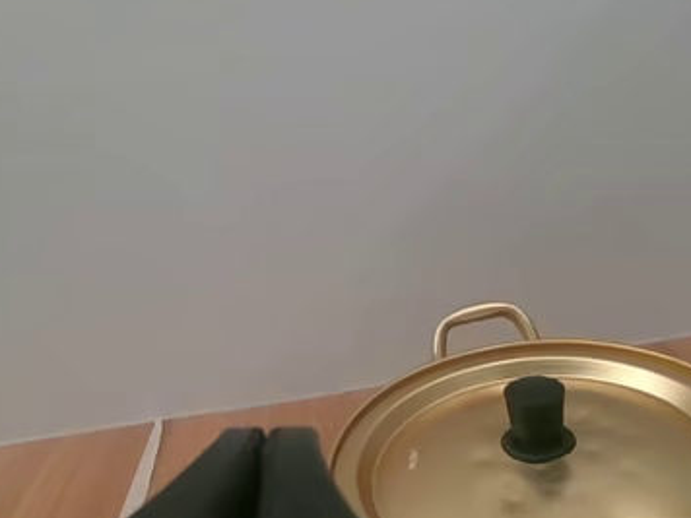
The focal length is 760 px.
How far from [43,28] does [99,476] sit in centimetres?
26.8

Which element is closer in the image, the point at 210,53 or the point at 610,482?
the point at 610,482

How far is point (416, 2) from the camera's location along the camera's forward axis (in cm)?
42.6

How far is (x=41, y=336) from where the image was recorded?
495mm

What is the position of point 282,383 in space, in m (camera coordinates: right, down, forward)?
(-0.043, 0.084, 0.510)

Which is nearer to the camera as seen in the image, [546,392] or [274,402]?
[546,392]

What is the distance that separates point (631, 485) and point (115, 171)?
0.34 meters

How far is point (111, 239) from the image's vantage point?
0.47 m

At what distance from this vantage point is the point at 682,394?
312 millimetres

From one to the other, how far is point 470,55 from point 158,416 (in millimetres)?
313

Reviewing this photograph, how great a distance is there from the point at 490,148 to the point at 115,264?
24.3cm

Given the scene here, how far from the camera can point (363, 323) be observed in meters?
0.49

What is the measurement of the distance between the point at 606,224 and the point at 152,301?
0.29 m

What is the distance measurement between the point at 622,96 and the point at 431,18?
0.399ft

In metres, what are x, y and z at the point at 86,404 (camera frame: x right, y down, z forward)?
(-0.177, 0.100, 0.515)

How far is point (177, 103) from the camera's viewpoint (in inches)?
17.44

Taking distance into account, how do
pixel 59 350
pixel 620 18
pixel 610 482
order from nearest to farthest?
pixel 610 482, pixel 620 18, pixel 59 350

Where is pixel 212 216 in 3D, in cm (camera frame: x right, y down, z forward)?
(-8.1, -2.6, 46.7)

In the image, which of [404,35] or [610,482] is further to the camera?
[404,35]

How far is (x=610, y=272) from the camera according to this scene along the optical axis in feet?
1.59

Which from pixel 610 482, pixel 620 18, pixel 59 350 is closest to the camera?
pixel 610 482

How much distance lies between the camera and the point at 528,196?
0.47m

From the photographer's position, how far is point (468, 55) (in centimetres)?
43.6
